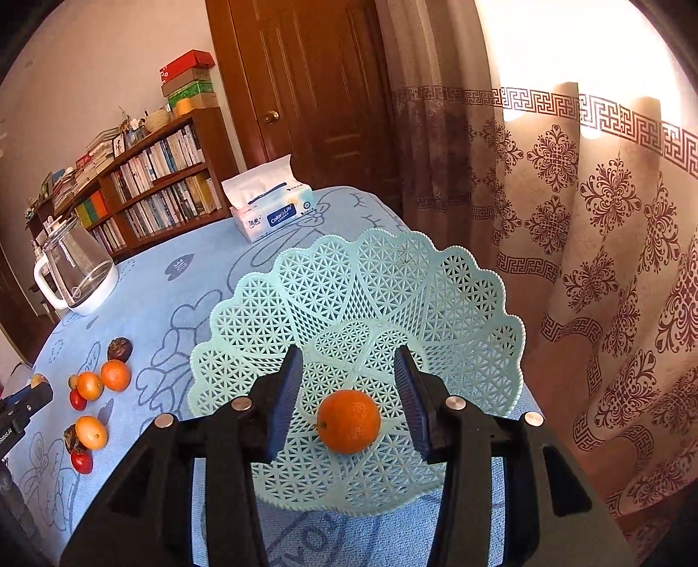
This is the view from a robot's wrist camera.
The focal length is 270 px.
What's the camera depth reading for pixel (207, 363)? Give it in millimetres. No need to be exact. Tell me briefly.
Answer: Maybe 165 mm.
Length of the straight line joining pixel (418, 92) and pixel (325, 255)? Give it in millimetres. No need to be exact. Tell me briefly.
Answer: 784 mm
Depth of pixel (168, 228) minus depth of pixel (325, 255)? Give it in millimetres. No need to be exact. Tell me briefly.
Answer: Approximately 1003 mm.
